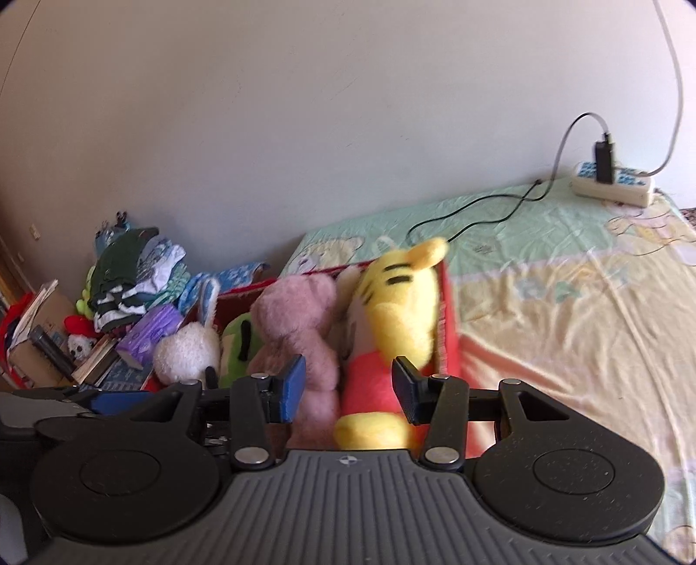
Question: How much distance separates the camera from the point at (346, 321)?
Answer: 24.9cm

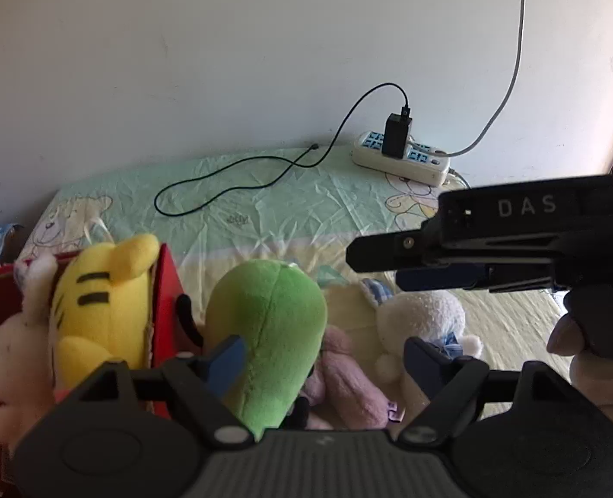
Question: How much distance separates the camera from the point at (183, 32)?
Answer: 39.5cm

